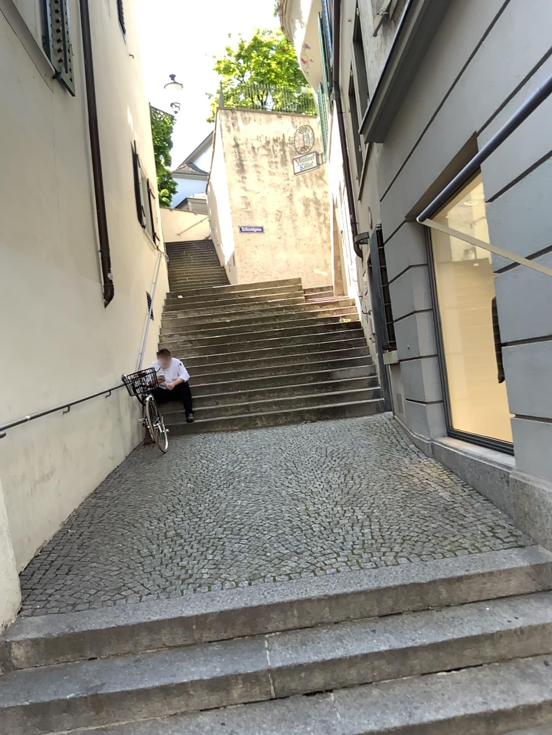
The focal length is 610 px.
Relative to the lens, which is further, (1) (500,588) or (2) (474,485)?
(2) (474,485)

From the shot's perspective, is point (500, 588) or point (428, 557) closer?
point (500, 588)

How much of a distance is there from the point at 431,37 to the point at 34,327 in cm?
334

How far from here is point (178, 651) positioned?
278 centimetres

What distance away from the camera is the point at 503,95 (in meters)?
2.99

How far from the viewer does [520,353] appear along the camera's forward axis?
327 cm

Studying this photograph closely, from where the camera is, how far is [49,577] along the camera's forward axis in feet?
11.4

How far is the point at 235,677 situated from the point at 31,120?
4.07 m

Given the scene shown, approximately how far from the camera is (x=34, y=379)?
4234 millimetres

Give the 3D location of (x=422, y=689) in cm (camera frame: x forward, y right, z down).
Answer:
(250, 59, 132)

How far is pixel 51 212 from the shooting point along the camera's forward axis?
16.3 feet

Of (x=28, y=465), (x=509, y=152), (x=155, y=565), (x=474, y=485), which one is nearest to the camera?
(x=509, y=152)

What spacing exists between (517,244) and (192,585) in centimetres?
239

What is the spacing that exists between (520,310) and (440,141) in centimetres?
147

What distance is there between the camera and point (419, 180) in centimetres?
457

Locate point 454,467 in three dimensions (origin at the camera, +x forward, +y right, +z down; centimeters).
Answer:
(464, 134, 78)

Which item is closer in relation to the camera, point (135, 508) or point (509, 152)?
point (509, 152)

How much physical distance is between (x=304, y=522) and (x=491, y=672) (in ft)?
5.29

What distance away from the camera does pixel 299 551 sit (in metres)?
3.47

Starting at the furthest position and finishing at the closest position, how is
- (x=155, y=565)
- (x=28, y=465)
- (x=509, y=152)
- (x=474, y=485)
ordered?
(x=474, y=485) → (x=28, y=465) → (x=155, y=565) → (x=509, y=152)

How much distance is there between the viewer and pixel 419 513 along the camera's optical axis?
12.8ft

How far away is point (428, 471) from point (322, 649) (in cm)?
259

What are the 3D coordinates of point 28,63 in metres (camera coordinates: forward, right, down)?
(4.58, -1.85, -2.26)
